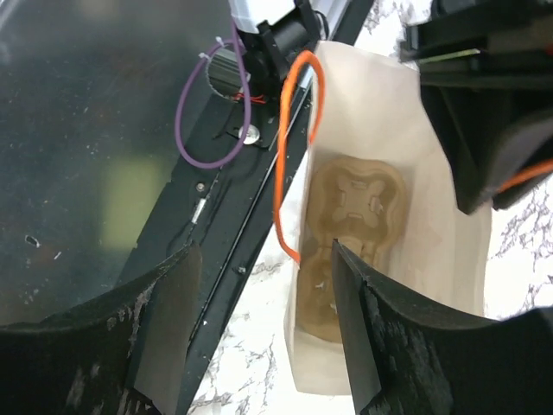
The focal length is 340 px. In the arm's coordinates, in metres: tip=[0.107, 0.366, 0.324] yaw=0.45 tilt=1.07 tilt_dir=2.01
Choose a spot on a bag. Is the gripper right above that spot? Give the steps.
Bag: pixel (378, 194)
Going straight down, the gripper lands at: (274, 269)
Gap right in the image ≈ 0.116 m
Gap up in the image ≈ 0.077 m
Image right, in the arm's axes = (cos(yaw), sin(yaw)) = (cos(0.45), sin(0.45)) = (0.900, 0.435)
Image up, in the arm's axes = (-sin(yaw), cos(yaw)) = (-0.435, 0.900)
Move = gap right × image right + gap up × image up = 0.116 × (0.900, 0.435) + 0.077 × (-0.435, 0.900) = (0.071, 0.120) m
New position = tip + move = (0.107, 0.366) + (0.071, 0.120) = (0.178, 0.486) m
Length of the move = √(0.071² + 0.120²) = 0.139 m
Lined up (within 0.02 m)? 0.139 ≥ 0.02, so no
